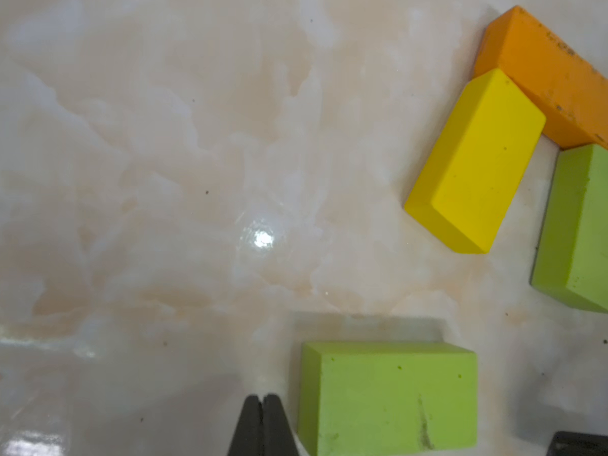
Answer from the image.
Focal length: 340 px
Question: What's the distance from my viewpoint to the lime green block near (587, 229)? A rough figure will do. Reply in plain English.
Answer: The range from the camera to the lime green block near (587, 229) is 0.14 meters.

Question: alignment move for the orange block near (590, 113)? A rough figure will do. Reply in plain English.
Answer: Depth aside, aligning with the orange block near (590, 113) needs a move of 0.14 meters right and 0.06 meters up.

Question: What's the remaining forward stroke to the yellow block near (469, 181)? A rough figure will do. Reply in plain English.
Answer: Looking down the gripper's axis, the fingertips are behind the yellow block near (469, 181) by 0.05 meters.

